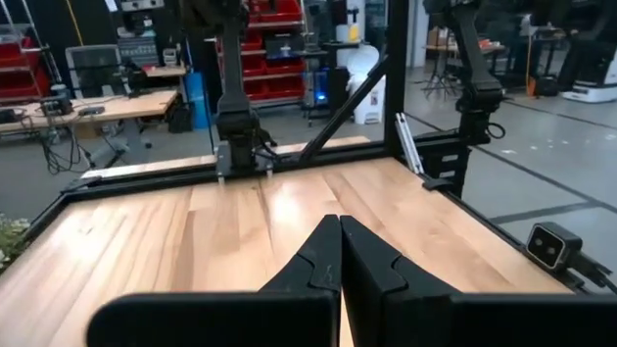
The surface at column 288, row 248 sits 48 cm from the camera.
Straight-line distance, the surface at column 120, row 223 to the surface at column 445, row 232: 56 cm.
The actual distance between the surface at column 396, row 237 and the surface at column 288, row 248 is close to 17 cm.
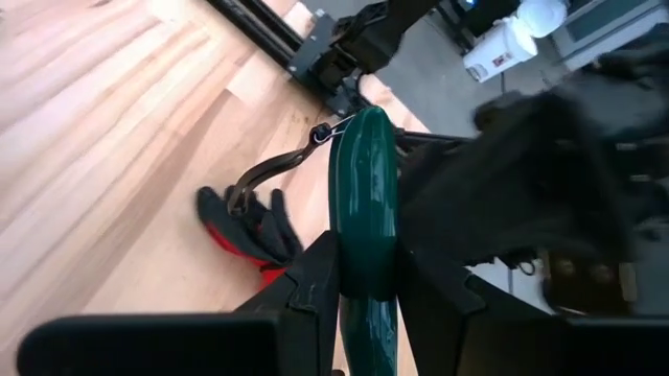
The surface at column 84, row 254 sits 31 cm from the camera.
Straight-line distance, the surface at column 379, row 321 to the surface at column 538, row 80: 581 cm.
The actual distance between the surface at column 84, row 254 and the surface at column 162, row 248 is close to 7 cm.
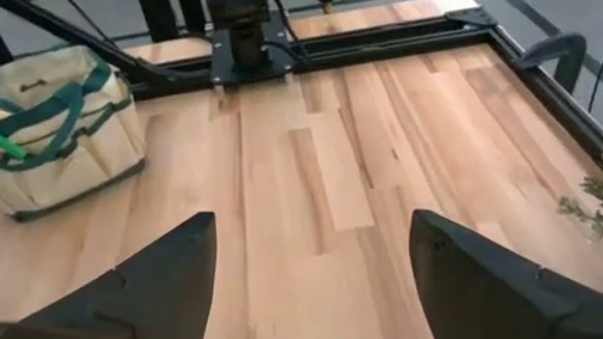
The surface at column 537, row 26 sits 234 cm from the camera.
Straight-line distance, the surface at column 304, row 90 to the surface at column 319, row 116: 6 cm.
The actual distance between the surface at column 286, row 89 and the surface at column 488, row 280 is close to 61 cm.
